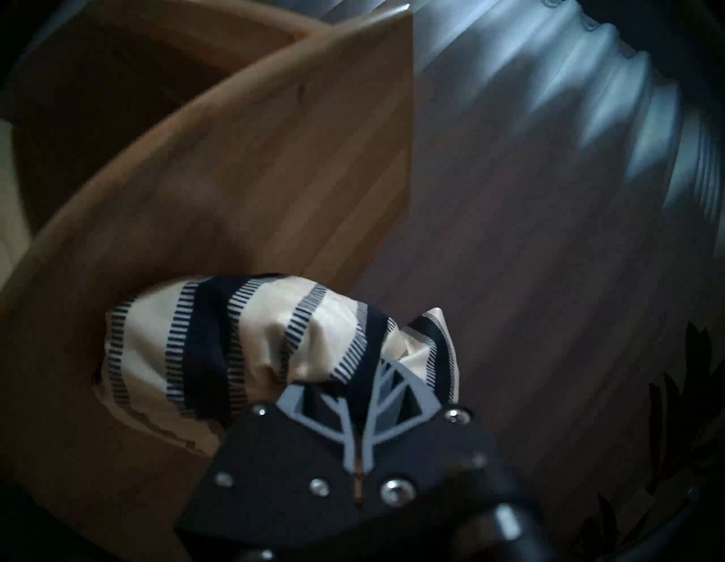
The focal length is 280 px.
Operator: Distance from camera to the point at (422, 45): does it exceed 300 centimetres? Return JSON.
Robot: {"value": false}
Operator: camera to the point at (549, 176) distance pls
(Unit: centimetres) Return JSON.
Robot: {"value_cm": 88.3}
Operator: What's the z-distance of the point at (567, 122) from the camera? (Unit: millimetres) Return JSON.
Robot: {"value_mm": 892}
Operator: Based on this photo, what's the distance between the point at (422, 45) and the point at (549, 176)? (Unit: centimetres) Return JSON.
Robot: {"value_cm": 75.6}
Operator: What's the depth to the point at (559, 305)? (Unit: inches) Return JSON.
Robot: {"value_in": 32.1}
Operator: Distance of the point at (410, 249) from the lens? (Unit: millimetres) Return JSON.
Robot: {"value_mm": 925}
